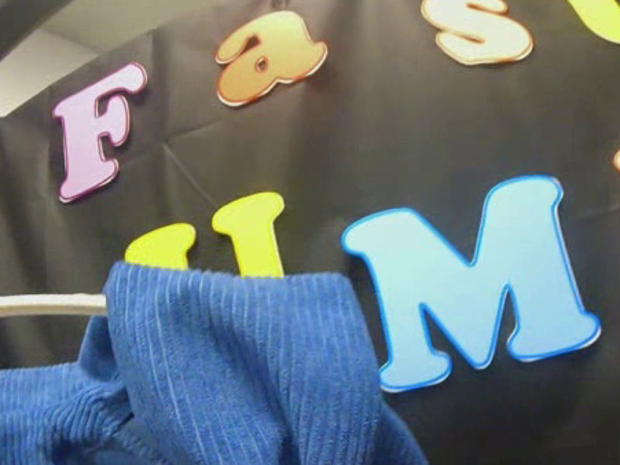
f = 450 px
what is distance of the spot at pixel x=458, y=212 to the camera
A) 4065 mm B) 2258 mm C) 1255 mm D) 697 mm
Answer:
D) 697 mm
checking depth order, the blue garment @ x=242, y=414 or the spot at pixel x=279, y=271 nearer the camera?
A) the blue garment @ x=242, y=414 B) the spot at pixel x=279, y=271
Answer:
A) the blue garment @ x=242, y=414
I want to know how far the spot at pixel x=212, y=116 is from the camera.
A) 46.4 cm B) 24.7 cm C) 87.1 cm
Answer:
C) 87.1 cm
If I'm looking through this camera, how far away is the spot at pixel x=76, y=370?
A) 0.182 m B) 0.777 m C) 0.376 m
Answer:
A) 0.182 m
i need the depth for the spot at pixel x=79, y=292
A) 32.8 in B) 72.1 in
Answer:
A) 32.8 in
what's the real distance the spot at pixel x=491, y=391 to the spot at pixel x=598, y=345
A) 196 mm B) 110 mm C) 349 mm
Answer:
A) 196 mm
